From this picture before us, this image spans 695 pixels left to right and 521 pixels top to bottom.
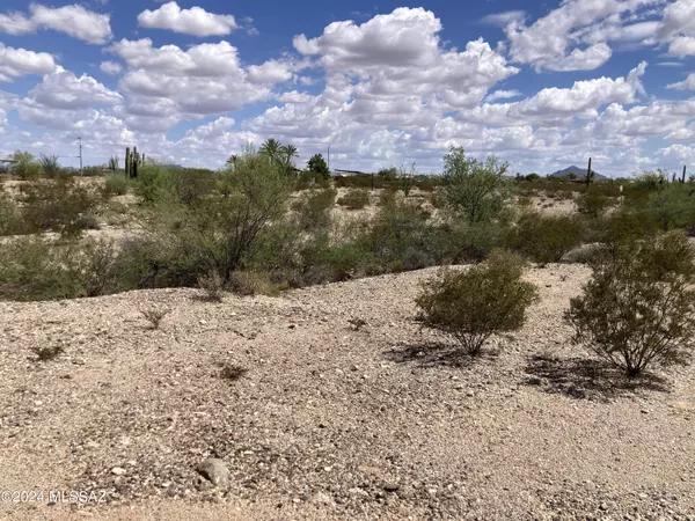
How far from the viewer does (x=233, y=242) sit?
41.5ft

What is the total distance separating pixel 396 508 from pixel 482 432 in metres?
1.50

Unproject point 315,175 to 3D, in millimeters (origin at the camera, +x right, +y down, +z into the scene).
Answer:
(-2591, -6926, 47188)

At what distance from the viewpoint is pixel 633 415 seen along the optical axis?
19.2ft

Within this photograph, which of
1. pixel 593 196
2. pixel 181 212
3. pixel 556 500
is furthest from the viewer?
pixel 593 196

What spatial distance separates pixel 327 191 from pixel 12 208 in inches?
772

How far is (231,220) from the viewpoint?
41.4 ft

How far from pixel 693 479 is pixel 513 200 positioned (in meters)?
17.4

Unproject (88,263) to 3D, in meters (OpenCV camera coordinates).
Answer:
(-5.28, 0.06, 11.82)

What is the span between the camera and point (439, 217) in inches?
728

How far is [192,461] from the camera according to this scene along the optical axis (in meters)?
4.82

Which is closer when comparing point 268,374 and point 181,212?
point 268,374

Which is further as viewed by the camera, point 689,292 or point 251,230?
point 251,230

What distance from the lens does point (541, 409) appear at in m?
5.95

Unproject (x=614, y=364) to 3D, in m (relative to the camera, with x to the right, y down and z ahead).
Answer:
(3.35, 1.30, 7.27)

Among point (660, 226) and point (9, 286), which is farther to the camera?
point (660, 226)

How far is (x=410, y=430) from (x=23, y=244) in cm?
961

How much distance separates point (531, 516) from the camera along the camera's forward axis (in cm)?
413

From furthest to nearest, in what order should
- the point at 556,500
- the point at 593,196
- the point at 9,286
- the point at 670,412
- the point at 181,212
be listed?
the point at 593,196
the point at 181,212
the point at 9,286
the point at 670,412
the point at 556,500

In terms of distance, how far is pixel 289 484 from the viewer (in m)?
4.54

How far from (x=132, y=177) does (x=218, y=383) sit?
33529 mm

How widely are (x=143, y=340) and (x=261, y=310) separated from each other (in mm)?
2440

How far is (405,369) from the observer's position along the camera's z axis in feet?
23.4
